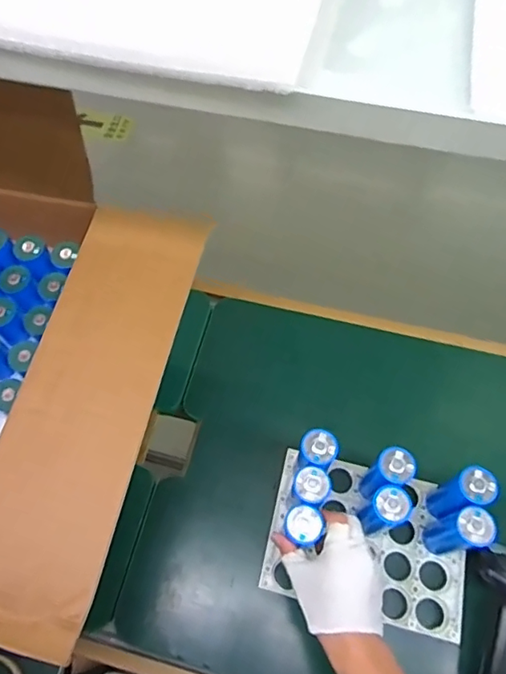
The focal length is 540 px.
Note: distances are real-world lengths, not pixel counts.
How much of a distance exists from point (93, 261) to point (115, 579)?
413 millimetres

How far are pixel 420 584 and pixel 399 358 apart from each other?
325mm

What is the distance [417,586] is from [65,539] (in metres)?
0.421

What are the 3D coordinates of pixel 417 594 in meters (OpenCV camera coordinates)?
(0.195, 0.306, 0.650)

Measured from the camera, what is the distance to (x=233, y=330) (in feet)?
2.802

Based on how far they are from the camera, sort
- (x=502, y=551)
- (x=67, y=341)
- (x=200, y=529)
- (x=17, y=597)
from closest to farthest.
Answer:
(x=17, y=597)
(x=67, y=341)
(x=502, y=551)
(x=200, y=529)

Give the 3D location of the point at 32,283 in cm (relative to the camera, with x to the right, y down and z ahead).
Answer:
(-27.9, -6.8, 67.2)

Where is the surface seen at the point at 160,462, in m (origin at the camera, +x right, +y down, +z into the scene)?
(-0.129, 0.176, 0.748)

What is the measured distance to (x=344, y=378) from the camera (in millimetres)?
845

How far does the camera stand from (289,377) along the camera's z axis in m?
0.844

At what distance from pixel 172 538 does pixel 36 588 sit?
27.0cm

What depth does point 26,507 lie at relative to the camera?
496 mm

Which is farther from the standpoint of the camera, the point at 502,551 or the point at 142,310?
the point at 502,551

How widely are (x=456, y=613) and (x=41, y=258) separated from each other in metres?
0.666

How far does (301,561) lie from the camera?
0.554m

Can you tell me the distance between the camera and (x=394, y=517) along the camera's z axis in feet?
1.866

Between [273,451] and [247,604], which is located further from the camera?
[273,451]

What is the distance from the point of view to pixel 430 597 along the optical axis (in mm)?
645

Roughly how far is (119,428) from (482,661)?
482 millimetres

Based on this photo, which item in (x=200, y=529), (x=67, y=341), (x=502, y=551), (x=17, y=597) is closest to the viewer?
(x=17, y=597)

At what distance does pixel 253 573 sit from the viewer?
0.695 meters

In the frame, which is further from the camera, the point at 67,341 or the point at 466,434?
the point at 466,434

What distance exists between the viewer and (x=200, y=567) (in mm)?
699
